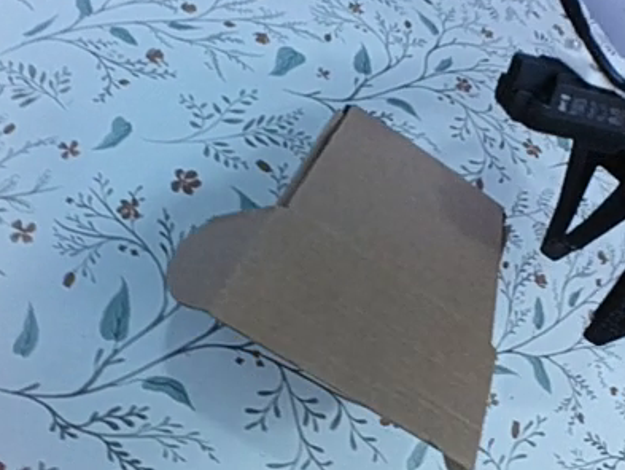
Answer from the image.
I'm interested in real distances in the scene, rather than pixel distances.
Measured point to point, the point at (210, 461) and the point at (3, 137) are 0.204 meters apart.
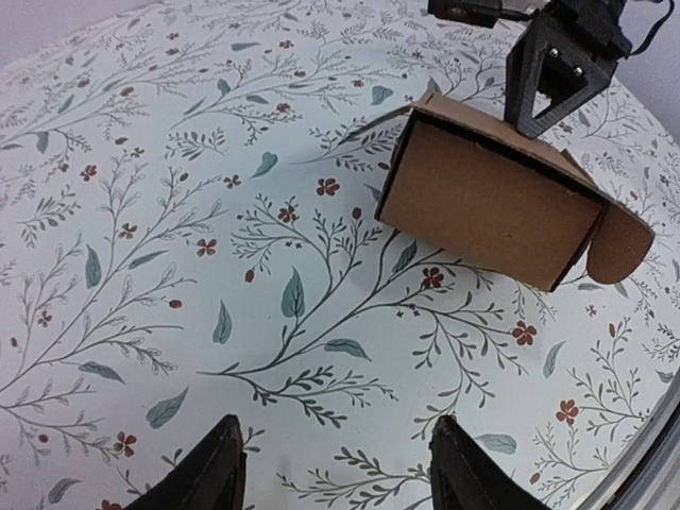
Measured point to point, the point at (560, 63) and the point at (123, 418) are 0.356 meters apart.
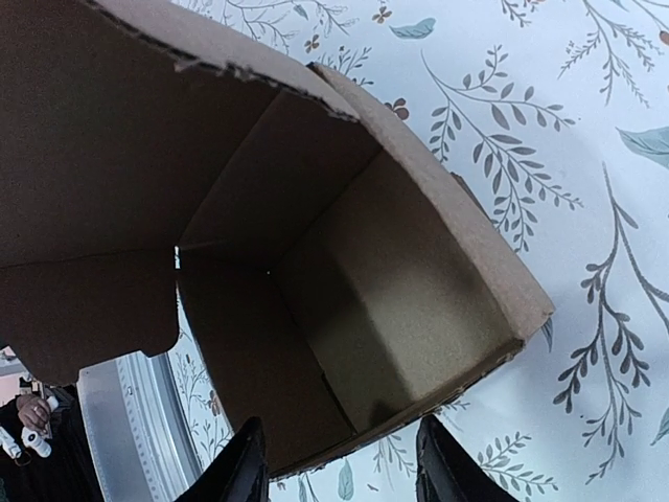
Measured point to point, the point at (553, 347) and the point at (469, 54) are 0.127 meters apart.
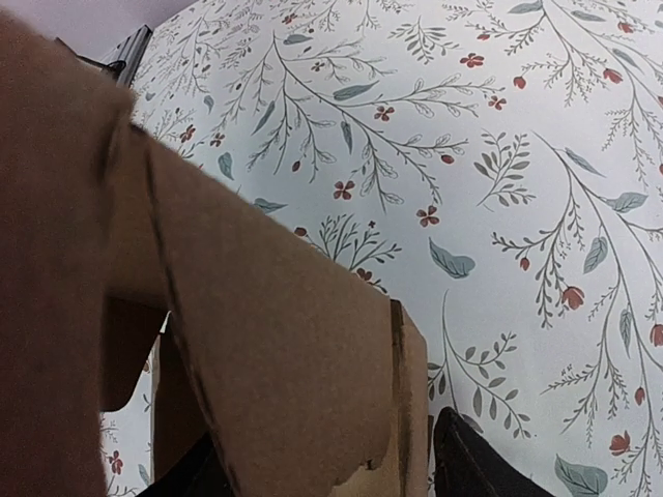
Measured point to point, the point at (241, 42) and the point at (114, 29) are 0.420 meters apart.
